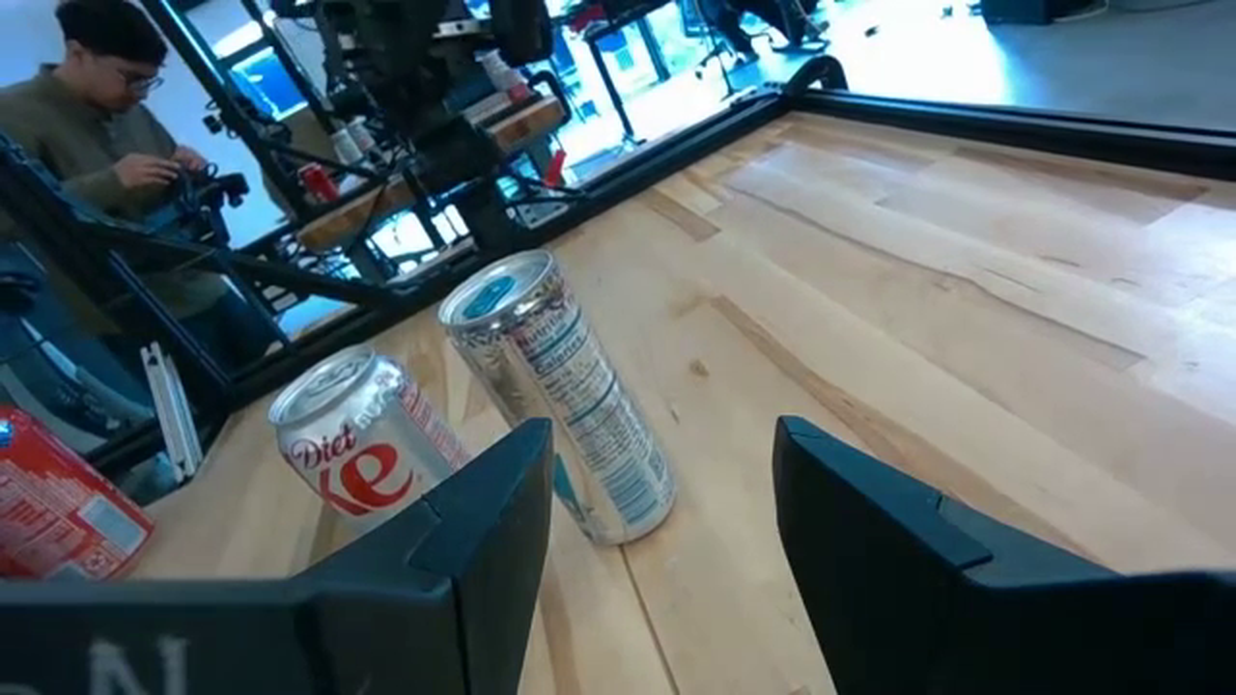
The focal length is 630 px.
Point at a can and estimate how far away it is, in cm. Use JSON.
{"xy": [522, 334], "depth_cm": 23.8}
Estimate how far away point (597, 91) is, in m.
3.904
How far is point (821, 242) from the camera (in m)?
0.452
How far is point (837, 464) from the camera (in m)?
0.085
